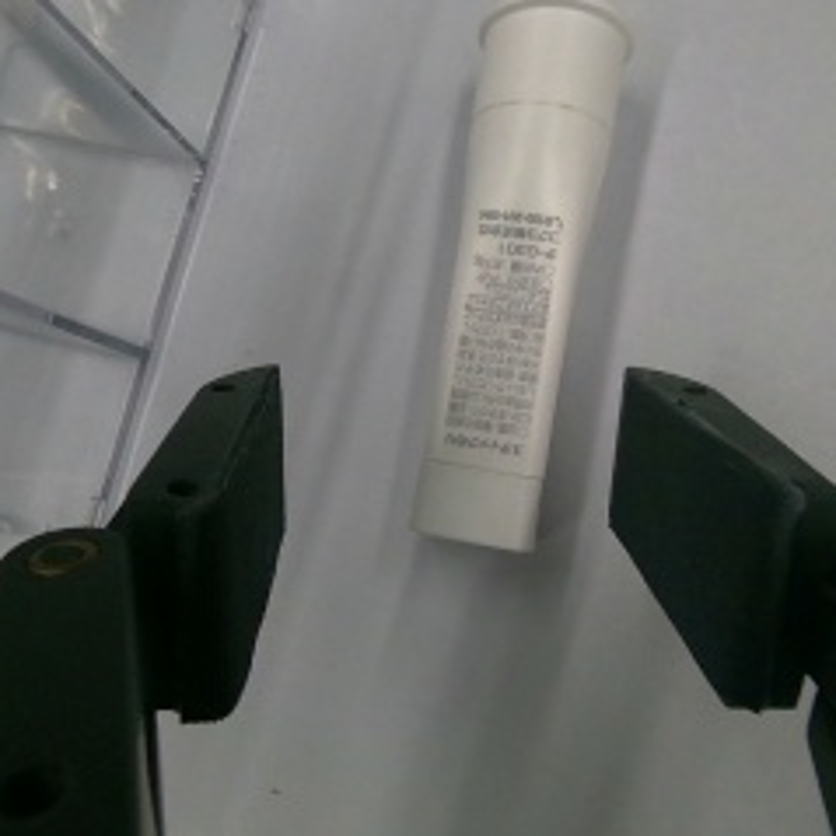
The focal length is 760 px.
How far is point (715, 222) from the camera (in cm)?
13.8
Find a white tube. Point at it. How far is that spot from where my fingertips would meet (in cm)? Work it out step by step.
Where the fingertips would meet: pixel (470, 433), depth ≈ 11.2 cm
White tube: pixel (557, 43), depth ≈ 12.1 cm
Forward = object depth − fingertip depth = 12.1 − 11.2 = 0.9 cm
Right of the fingertips ≈ 1.5 cm
Down from the fingertips ≈ -6.2 cm
Straight-line distance = √(forward² + right² + down²) = √(0.9² + 1.5² + (-6.2)²) = 6.4 cm
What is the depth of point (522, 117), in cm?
12.1
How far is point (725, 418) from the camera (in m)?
0.09
